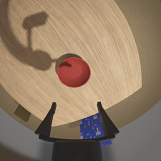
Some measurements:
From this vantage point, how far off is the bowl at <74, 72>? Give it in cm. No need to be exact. 24 cm
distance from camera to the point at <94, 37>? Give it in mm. 193 mm
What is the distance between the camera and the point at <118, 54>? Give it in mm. 221 mm
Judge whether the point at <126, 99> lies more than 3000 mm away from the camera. nope
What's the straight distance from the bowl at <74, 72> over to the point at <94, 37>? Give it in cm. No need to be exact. 13 cm
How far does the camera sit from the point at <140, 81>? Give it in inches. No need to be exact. 11 in
